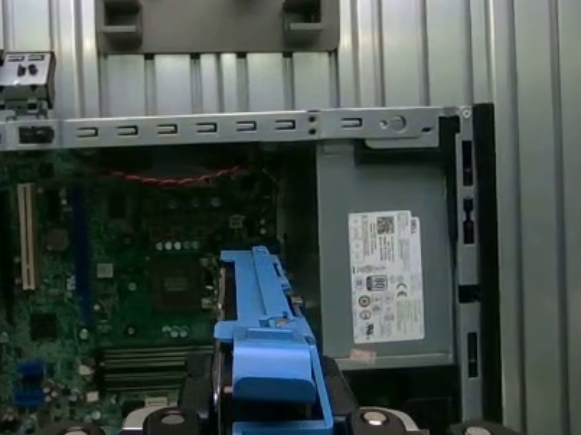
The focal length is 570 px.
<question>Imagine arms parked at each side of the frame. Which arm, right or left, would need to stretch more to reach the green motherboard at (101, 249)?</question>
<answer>right</answer>
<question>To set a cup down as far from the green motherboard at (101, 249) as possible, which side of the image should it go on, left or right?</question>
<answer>right</answer>
